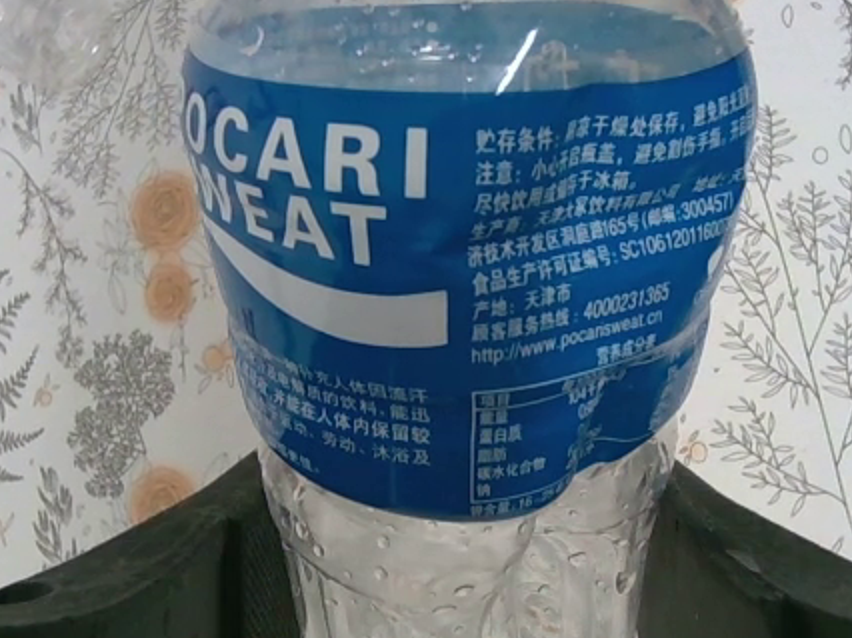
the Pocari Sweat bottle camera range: 6 centimeters.
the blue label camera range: 7 centimeters.
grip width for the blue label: 5 centimeters.
